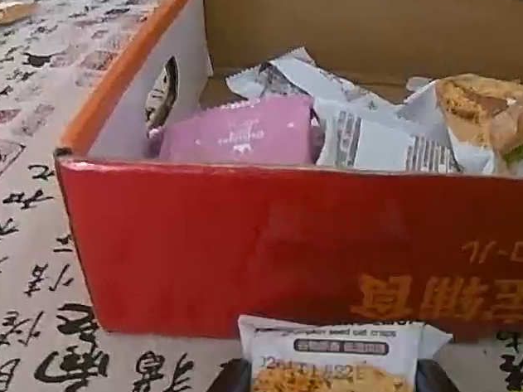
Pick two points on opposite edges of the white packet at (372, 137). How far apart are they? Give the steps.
Actual span ~ 4.6 cm
Edges: (323, 133), (448, 144)
Span in the image = sqrt((448 - 323)**2 + (144 - 133)**2) = 125 px
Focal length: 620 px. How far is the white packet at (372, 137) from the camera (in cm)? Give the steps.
Depth = focal length * actual span / span in the image = 620 * 4.6 / 125 = 22.8 cm
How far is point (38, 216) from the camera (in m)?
0.25
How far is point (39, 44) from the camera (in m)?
0.43
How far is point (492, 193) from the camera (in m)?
0.16
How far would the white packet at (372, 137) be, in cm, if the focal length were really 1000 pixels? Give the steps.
Depth = focal length * actual span / span in the image = 1000 * 4.6 / 125 = 36.8 cm
